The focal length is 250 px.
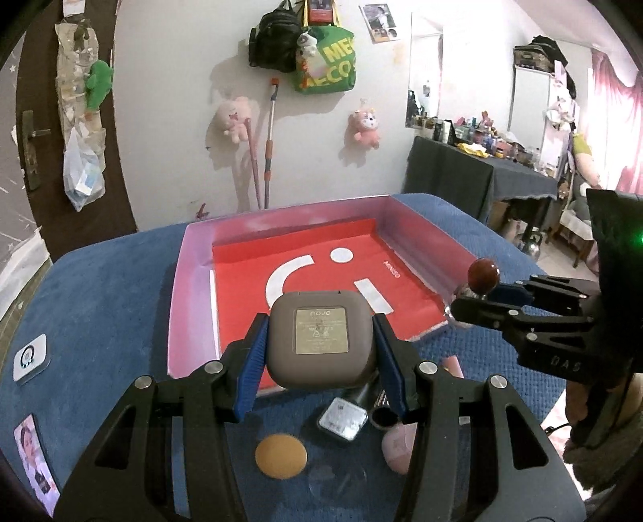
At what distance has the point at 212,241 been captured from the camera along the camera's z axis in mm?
321

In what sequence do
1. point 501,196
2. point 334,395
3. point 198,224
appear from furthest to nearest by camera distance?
point 501,196, point 198,224, point 334,395

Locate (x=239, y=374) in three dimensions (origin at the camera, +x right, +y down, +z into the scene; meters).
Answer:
(-0.026, 0.039, 0.073)

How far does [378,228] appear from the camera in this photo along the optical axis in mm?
414

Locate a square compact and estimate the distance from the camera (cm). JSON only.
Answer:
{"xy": [342, 420], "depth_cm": 15.7}

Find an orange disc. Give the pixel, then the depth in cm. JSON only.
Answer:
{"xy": [281, 456], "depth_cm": 13.2}

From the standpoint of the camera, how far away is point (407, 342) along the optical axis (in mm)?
92

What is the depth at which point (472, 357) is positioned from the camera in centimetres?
21.4

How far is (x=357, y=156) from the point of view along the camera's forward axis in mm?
1445

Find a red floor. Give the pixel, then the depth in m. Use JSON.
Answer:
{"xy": [241, 288], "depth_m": 0.299}

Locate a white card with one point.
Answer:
[29,357]

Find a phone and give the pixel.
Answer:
[34,458]

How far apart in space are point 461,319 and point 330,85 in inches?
49.61

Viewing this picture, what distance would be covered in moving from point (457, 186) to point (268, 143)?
1.060m

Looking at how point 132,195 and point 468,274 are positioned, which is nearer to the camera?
point 468,274

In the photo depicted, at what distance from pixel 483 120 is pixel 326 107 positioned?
1.340 metres

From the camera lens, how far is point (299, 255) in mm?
355

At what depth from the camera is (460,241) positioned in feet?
1.343

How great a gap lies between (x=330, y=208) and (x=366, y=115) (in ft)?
3.846

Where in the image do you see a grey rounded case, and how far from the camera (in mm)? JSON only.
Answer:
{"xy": [320, 341], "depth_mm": 99}

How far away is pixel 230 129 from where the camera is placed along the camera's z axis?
41.50 inches

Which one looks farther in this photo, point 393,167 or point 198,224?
point 393,167

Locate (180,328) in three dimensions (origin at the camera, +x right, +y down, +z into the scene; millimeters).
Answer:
(-119, 61, 183)
